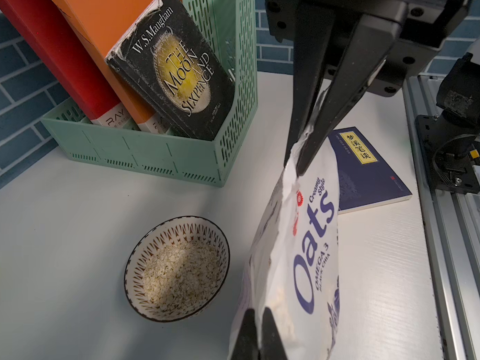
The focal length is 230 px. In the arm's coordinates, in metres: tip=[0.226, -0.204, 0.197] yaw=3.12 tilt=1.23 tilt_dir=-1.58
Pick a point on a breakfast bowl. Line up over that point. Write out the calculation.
Breakfast bowl: at (184, 231)
Spot straight below the gripper: (257, 311)
Gap right in the picture ≈ -0.098 m
Gap up in the picture ≈ 0.128 m
Picture right, in the arm's axes = (cos(yaw), sin(yaw)) = (cos(3.12), sin(3.12)) = (-1.000, 0.022)
Picture up, in the arm's axes = (-sin(yaw), cos(yaw)) = (-0.022, -1.000)
Move = gap right × picture right + gap up × picture up = -0.098 × (-1.000, 0.022) + 0.128 × (-0.022, -1.000) = (0.095, -0.130) m
New position = tip + move = (0.226, -0.204) + (0.095, -0.130) = (0.321, -0.334) m
Length of the move = √(0.095² + (-0.130)²) = 0.161 m
Lined up before moving (within 0.02 m)? 0.161 ≥ 0.02, so no
